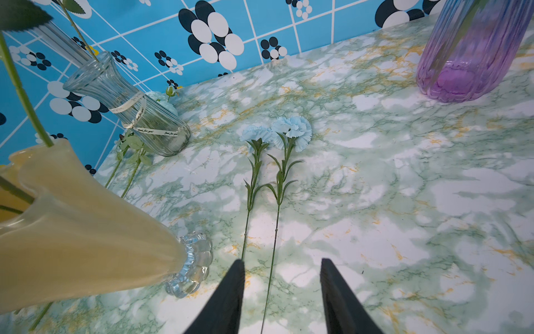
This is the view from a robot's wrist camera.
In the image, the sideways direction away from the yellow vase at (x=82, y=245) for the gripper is right.
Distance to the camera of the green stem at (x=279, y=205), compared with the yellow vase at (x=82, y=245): farther.
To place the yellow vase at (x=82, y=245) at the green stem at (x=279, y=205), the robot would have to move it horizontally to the right in the image.
